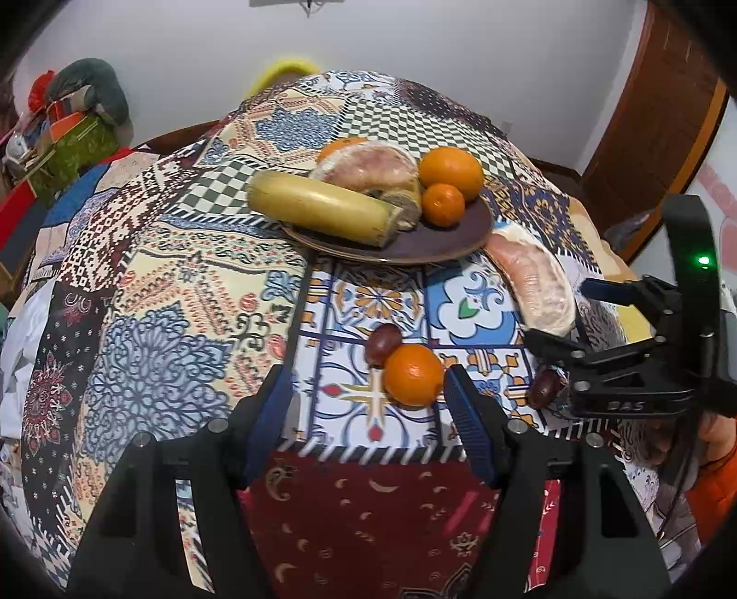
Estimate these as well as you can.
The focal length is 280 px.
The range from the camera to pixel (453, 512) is 4.1 in.
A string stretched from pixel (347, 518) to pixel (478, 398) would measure 3.2 in.
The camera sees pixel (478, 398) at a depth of 3.5 in.
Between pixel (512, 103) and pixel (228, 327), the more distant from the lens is pixel (512, 103).
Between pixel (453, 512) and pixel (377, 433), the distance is 2.3 in.
